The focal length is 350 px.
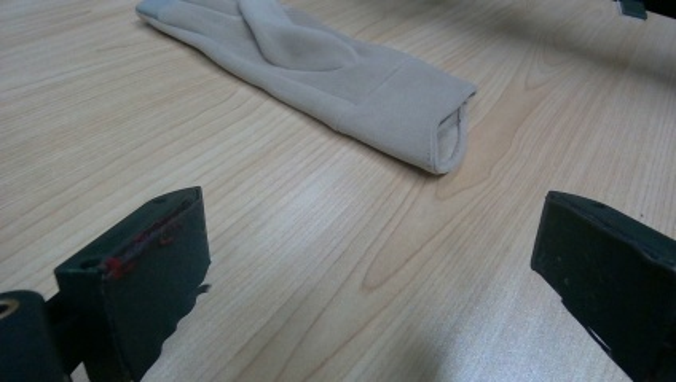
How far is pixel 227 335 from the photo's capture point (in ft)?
0.378

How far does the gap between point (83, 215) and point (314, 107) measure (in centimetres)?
12.0

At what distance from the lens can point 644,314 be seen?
0.202ft

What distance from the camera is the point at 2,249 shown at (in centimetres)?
12.9

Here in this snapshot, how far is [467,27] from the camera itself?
0.942ft

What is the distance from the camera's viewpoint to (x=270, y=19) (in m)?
0.230

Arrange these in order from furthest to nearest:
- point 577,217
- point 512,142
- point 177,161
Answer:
1. point 512,142
2. point 177,161
3. point 577,217

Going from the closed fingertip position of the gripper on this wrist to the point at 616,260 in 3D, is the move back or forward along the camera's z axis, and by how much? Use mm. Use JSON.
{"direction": "back", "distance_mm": 47}

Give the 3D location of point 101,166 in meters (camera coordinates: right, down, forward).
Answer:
(-0.109, -0.012, 0.158)

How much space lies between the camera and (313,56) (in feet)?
0.726

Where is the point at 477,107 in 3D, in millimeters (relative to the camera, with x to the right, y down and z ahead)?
(86, -52, 214)

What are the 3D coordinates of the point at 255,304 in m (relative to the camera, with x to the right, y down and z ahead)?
(-0.029, 0.040, 0.123)

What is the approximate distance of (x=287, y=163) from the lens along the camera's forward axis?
170 mm

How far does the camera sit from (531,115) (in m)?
0.214

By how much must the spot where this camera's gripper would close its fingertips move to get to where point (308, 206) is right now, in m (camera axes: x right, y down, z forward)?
(-0.023, -0.001, 0.040)

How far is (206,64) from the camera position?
22.1 centimetres

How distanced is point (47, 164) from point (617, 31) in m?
0.433

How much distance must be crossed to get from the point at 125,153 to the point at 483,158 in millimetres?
181

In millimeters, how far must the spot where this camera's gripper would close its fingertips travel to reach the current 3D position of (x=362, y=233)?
34

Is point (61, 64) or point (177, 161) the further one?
point (61, 64)

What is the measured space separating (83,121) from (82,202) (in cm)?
5.7

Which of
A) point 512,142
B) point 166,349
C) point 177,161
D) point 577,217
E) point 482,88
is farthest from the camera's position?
point 482,88

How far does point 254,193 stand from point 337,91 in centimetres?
8.8

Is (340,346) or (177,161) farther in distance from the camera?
(177,161)

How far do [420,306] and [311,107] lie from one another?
0.121 m

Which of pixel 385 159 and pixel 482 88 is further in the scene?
pixel 482 88

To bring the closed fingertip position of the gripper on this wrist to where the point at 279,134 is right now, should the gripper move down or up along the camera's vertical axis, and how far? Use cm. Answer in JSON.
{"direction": "up", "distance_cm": 3.7}
